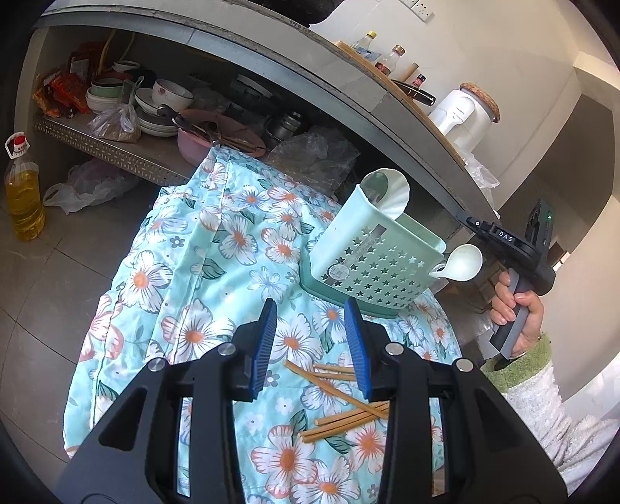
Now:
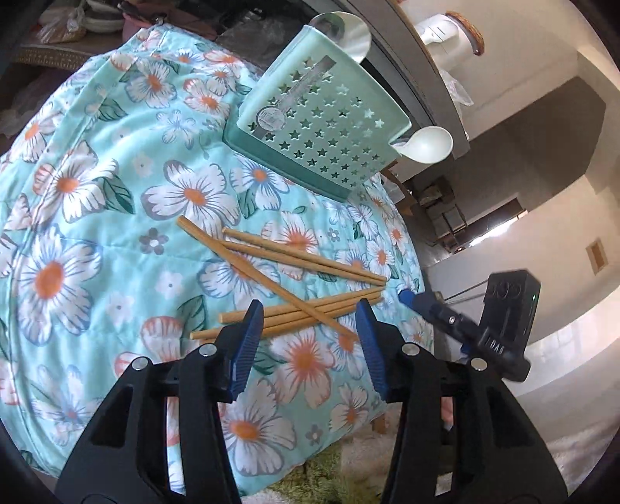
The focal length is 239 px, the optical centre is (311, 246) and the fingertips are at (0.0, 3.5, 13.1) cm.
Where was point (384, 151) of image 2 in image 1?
[425, 280]
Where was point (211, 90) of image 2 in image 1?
[283, 237]
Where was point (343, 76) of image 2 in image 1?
[392, 238]
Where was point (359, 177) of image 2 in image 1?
[406, 300]
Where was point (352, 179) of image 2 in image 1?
[401, 302]
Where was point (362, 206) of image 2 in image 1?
[410, 316]
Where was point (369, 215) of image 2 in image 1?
[416, 324]
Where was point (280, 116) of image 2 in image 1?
[346, 270]
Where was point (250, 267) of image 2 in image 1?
[332, 387]
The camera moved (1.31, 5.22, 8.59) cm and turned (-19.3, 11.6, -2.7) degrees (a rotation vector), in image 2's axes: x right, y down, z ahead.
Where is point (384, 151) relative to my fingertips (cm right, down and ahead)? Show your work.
In image 1: (425, 280)
Lens distortion: too large to triangulate
Depth by eye ≈ 24.5 cm
Right of the camera ≈ 8.2 cm
Down from the camera ≈ -10.7 cm
From the fingertips = (right, down, depth) - fingertips = (8.2, -10.7, 24.5) - (0.0, 3.5, 13.1) = (8.2, -14.2, 11.4) cm
Between the fingers? no
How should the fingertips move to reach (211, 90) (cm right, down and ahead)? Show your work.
In image 1: (283, 237)
Lens distortion: too large to triangulate
Depth by eye ≈ 20.9 cm
Right of the camera ≈ -11.3 cm
Down from the camera ≈ -17.6 cm
From the fingertips = (right, down, depth) - fingertips = (-11.3, -17.6, 20.9) - (0.0, 3.5, 13.1) = (-11.3, -21.1, 7.8) cm
Between the fingers? no
